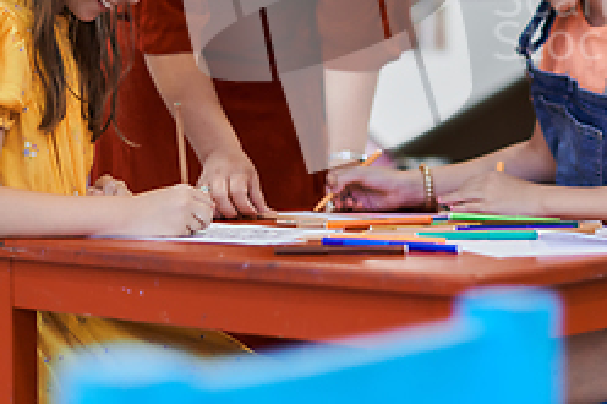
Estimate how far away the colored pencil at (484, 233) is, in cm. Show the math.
Edge pixels: (416, 234), (538, 234)
Physical size across the view ≈ 10.2 cm
Size in the image = 538 - 416 = 122 px
Focal length ≈ 2870 px
Distance = focal length × physical size / size in the image = 2870 × 10.2 / 122 = 240.0 cm
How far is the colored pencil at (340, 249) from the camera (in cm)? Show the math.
Edge pixels: (273, 249), (407, 249)
Physical size across the view ≈ 10.7 cm
Size in the image = 407 - 273 = 134 px
Distance = focal length × physical size / size in the image = 2870 × 10.7 / 134 = 229.2 cm
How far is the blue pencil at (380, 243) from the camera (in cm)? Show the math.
Edge pixels: (320, 241), (458, 249)
Physical size across the view ≈ 11.1 cm
Size in the image = √((458 - 320)² + (249 - 241)²) = 138 px
Distance = focal length × physical size / size in the image = 2870 × 11.1 / 138 = 230.8 cm
